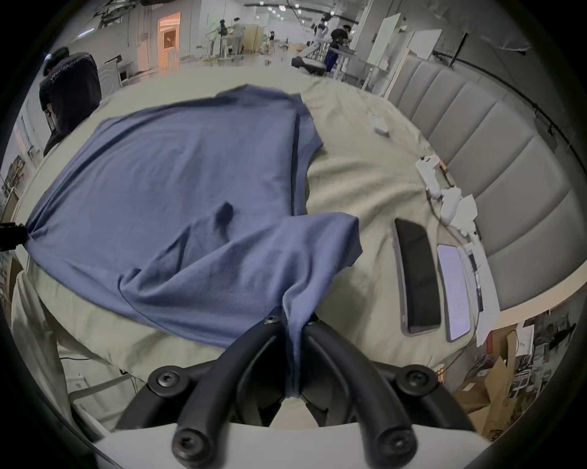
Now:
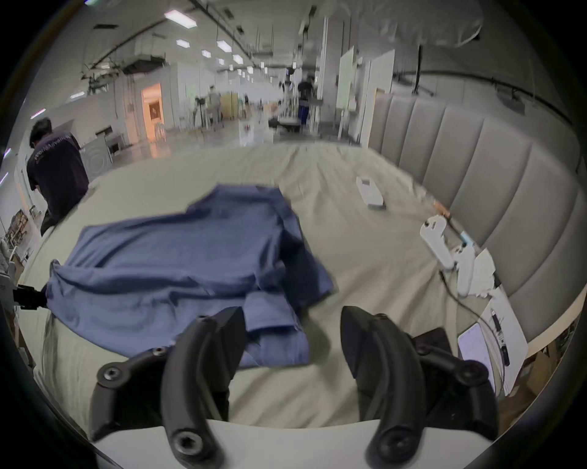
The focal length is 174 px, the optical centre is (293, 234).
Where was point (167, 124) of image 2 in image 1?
[182, 52]
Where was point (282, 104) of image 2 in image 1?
[310, 46]
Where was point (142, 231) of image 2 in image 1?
[167, 112]
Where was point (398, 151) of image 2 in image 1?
[413, 108]
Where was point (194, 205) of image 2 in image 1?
[222, 93]
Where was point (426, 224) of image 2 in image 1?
[422, 159]
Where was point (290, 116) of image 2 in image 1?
[315, 60]
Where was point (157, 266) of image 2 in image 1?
[180, 131]
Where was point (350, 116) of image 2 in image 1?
[378, 75]
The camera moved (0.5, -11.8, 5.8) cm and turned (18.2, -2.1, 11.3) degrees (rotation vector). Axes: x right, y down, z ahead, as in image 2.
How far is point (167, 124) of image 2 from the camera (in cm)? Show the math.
In image 1: (182, 52)
Lens distortion: too large to triangulate
Depth ≈ 453.9 cm
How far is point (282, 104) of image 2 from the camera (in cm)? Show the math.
In image 1: (310, 46)
Lens distortion: too large to triangulate
Depth ≈ 302.4 cm
